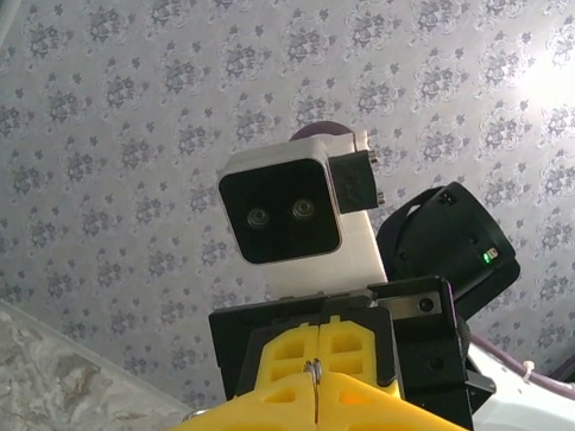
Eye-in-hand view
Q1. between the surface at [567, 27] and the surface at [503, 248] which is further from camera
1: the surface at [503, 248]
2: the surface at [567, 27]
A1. 2

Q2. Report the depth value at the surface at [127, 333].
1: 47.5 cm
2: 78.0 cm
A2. 2

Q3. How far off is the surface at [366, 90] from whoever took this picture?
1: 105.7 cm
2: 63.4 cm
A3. 2

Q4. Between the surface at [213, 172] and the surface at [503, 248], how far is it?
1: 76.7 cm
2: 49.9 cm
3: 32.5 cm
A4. 2

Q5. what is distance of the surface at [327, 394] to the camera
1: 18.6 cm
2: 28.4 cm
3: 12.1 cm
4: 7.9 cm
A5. 4

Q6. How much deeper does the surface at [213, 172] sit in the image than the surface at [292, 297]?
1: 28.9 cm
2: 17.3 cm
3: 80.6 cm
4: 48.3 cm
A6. 4

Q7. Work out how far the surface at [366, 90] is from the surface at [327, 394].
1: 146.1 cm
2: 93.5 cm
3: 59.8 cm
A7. 3

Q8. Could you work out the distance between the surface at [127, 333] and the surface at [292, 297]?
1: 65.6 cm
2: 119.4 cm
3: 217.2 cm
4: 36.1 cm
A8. 1

